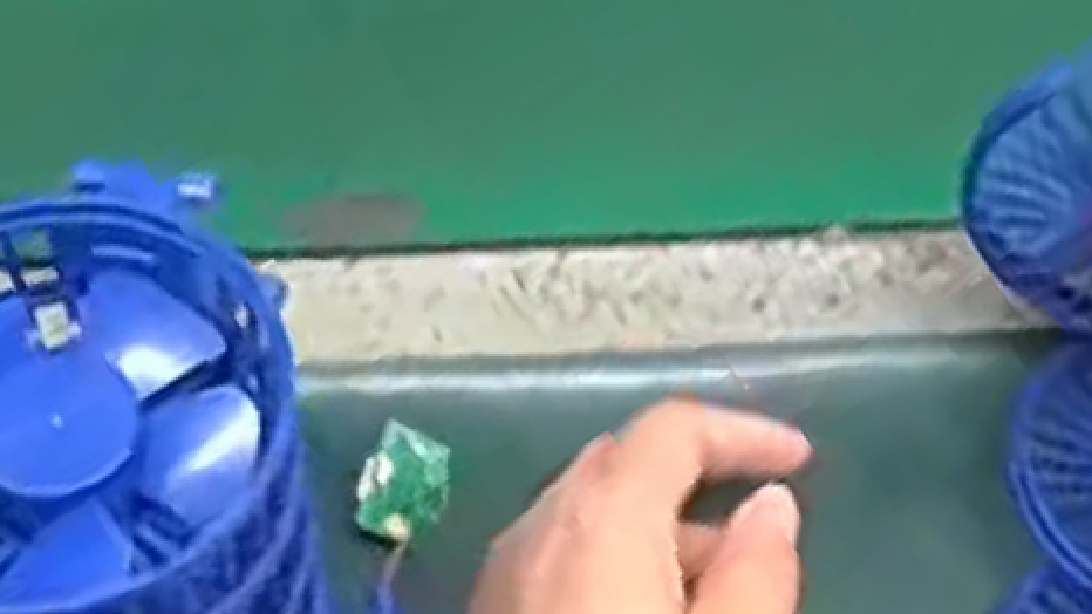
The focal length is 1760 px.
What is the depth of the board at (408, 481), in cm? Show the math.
Edges: (397, 420), (397, 544)
Real span ≈ 3.3 cm
Span in pixels = 544 - 420 = 124 px
Distance = focal length · real span / span in pixels = 1760 · 3.3 / 124 = 46.8 cm
